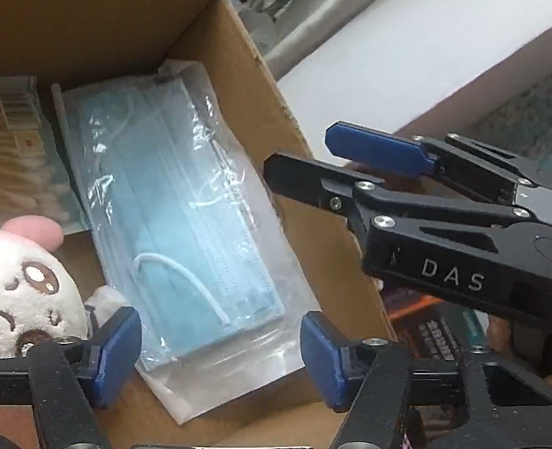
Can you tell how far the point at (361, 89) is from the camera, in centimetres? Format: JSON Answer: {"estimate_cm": 97.3}
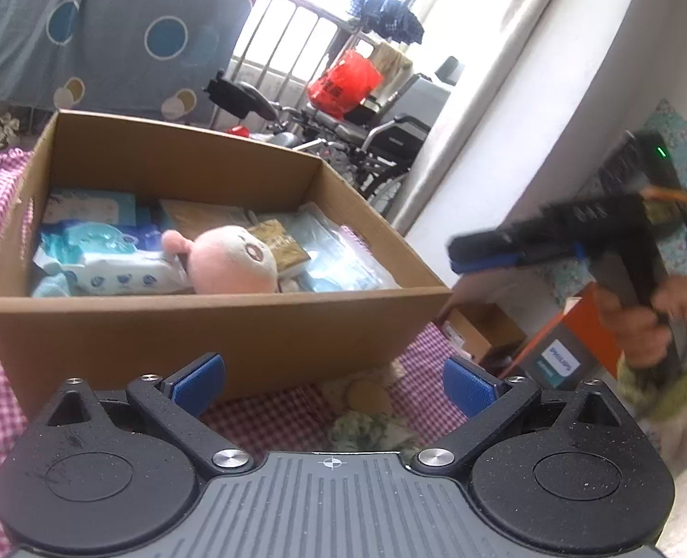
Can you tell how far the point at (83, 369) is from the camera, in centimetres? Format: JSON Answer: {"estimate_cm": 14.1}
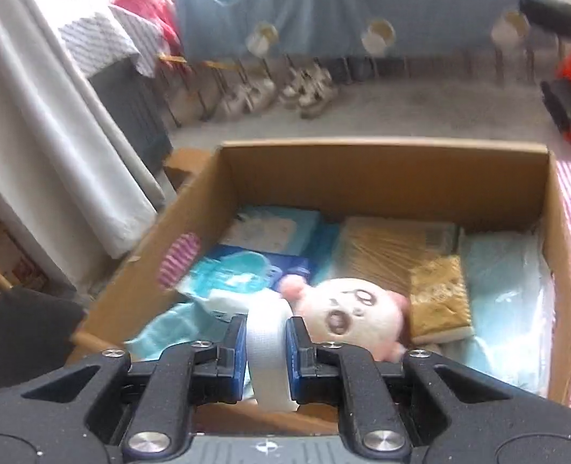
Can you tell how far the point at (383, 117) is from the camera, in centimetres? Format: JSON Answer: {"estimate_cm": 148.7}
